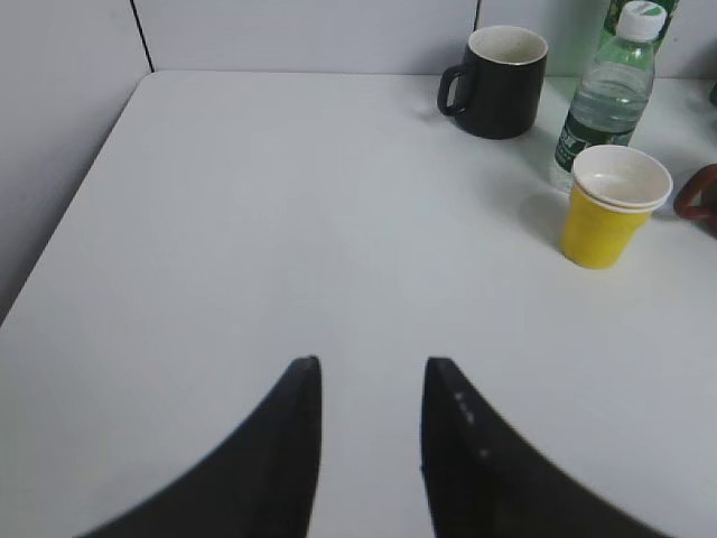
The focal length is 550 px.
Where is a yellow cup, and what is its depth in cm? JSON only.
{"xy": [611, 206], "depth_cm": 41.6}
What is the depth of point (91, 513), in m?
0.33
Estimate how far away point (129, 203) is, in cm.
51.5
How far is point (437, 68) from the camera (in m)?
0.68
